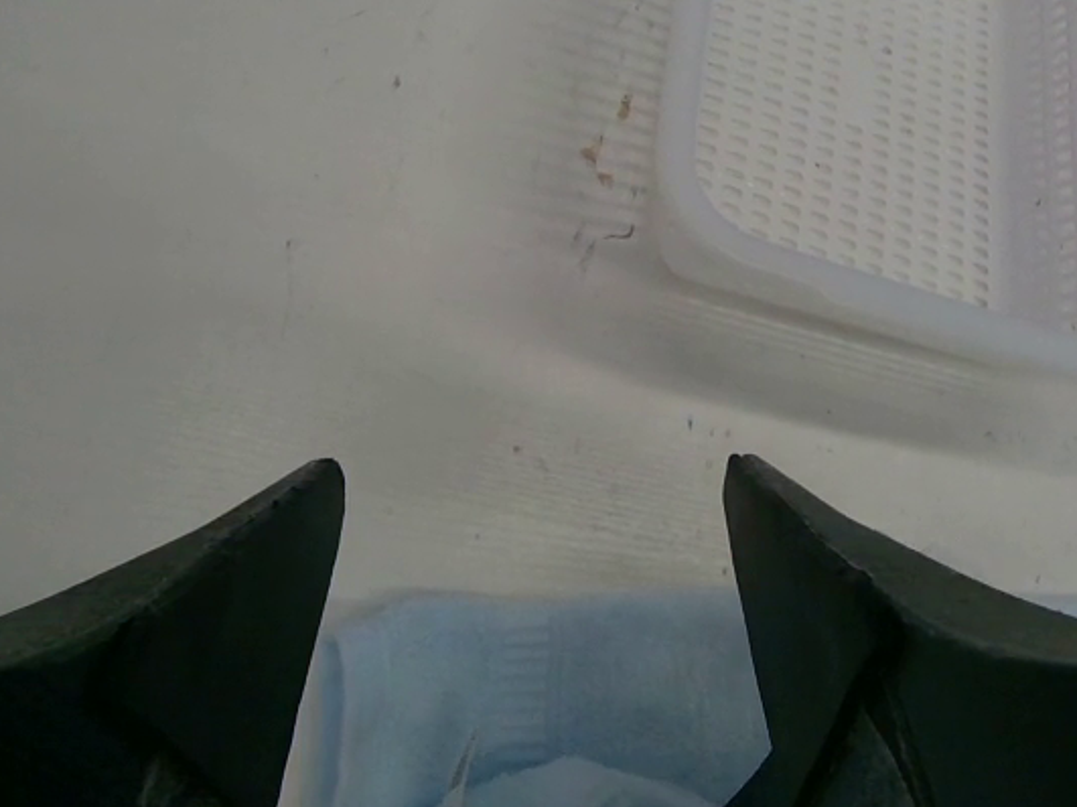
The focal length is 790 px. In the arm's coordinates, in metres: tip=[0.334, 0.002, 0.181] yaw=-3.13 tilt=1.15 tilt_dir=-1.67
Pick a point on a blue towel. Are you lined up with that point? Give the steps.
Blue towel: at (627, 696)
Where the gripper would land, going straight down: (442, 524)
Offset right in the picture ≈ 0.073 m
Offset up in the picture ≈ -0.064 m
Picture right, in the arm's axes = (cos(yaw), sin(yaw)) = (cos(-3.13), sin(-3.13)) = (-1.000, -0.012)
Picture up, in the arm's axes = (-sin(yaw), cos(yaw)) = (0.012, -1.000)
Move = offset right × picture right + offset up × picture up = 0.073 × (-1.000, -0.012) + (-0.064) × (0.012, -1.000) = (-0.074, 0.063) m
Target = tip + move = (0.334, 0.002) + (-0.074, 0.063) = (0.260, 0.065) m
Distance to move = √((-0.074)² + 0.063²) = 0.097 m
Lined up (within 0.02 m)? 0.097 ≥ 0.02, so no
